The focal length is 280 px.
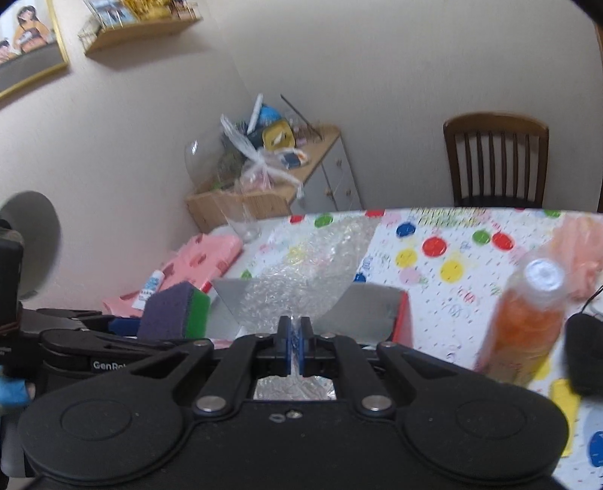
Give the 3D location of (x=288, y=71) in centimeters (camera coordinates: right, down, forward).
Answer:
(-3.0, -75.5, 96.9)

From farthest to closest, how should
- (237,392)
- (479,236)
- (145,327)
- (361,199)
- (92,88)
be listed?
(361,199) > (92,88) > (479,236) > (145,327) > (237,392)

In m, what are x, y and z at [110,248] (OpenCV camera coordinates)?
(-0.471, -0.021, 0.606)

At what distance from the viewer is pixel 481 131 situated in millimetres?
812

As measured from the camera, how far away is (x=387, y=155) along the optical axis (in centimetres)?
107.5

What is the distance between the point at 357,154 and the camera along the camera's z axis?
1125mm

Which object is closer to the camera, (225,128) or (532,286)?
(532,286)

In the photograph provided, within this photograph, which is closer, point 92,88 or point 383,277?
point 383,277

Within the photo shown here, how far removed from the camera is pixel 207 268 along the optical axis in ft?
1.918

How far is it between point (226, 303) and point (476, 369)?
34.5cm

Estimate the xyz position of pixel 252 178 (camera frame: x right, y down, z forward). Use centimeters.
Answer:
(-11.9, -21.3, 74.0)

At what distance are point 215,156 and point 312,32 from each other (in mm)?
630

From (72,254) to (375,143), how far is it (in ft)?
3.665

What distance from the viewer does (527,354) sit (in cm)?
13.7

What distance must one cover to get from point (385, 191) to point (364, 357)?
47.76 inches

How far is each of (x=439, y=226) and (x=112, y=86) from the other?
0.886m

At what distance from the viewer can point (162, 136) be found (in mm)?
735

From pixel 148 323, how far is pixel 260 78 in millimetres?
1144

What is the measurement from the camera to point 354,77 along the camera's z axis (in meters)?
0.902

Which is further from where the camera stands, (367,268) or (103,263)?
(103,263)

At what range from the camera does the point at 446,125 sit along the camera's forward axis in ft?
2.784

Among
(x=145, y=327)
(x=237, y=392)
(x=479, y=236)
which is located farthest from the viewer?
(x=479, y=236)

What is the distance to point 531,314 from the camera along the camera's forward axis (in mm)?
131
